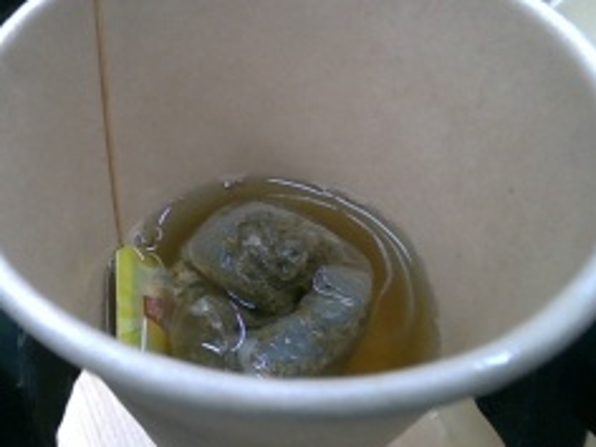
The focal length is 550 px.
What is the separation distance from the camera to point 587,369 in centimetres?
7.7

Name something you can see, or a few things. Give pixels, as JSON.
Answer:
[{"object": "wet tea bag", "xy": [271, 284]}]

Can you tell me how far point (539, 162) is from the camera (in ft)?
0.261

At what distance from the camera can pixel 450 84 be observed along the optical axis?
0.091 m

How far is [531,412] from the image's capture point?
3.08 inches

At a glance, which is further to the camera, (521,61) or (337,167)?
(337,167)

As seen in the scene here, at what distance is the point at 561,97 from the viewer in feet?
0.245

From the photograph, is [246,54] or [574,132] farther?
[246,54]

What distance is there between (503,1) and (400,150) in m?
0.034

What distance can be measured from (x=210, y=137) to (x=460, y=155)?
0.051m

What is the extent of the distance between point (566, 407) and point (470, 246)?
0.027 meters

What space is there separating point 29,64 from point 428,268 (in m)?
0.078

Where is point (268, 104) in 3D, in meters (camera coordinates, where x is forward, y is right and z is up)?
(0.114, -0.006, 0.025)

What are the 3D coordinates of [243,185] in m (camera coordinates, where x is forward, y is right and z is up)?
(0.133, -0.014, 0.009)

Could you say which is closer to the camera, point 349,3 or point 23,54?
point 23,54

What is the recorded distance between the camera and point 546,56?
7.6cm

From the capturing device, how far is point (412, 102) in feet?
0.320

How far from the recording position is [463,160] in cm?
9.5
